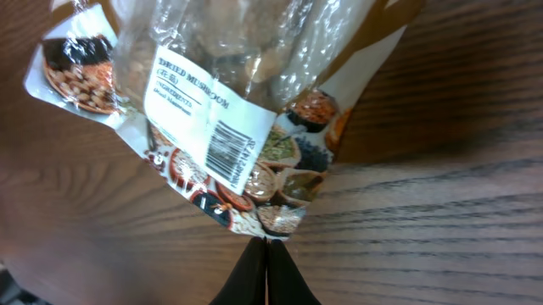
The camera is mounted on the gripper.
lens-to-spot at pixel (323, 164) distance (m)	0.091
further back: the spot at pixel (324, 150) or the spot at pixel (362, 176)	spot at pixel (362, 176)
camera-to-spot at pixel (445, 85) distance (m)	0.087
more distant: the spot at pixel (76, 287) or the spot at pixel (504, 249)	spot at pixel (76, 287)
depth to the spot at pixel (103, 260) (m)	0.285
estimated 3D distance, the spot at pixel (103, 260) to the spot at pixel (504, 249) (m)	0.328
